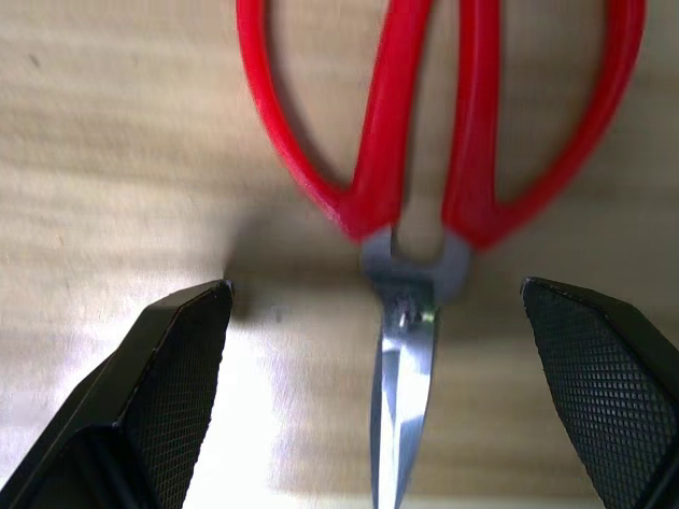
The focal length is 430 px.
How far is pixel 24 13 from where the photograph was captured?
0.092 metres

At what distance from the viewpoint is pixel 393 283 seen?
0.103 meters

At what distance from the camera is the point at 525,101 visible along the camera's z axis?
0.324 feet

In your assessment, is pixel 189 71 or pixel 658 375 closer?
pixel 658 375

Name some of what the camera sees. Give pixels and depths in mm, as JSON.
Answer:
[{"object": "red-handled scissors", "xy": [469, 168], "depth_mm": 98}]

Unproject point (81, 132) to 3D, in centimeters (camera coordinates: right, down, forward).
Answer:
(-5.9, -2.8, 9.7)

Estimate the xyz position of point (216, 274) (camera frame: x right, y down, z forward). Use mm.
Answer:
(-30, 5, 103)

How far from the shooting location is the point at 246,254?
10.2cm

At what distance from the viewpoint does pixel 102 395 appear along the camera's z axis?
0.195 feet

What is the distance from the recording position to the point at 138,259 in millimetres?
102

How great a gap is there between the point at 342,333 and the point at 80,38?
0.090m

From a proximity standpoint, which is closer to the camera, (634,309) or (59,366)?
(634,309)

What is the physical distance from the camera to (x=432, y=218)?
10.2 centimetres

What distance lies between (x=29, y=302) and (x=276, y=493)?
7.9 centimetres

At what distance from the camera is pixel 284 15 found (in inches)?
3.72

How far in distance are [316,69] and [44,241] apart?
0.249 ft

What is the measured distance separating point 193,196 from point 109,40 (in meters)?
0.039
